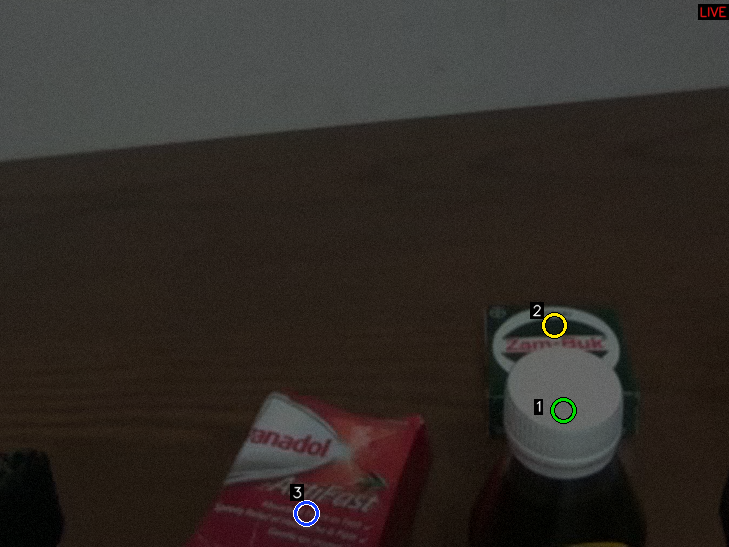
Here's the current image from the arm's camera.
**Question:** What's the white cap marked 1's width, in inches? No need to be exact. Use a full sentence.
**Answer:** A grasp on the white cap marked 1 requires a jaw opening of about 1 inch.

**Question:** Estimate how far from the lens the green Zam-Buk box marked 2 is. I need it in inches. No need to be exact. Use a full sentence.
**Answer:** The green Zam-Buk box marked 2 sits 13 inches from the camera.

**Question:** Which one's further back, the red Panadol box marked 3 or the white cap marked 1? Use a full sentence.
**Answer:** Checking the red Panadol box marked 3 against the white cap marked 1, the farther from the camera turns out to be the red Panadol box.

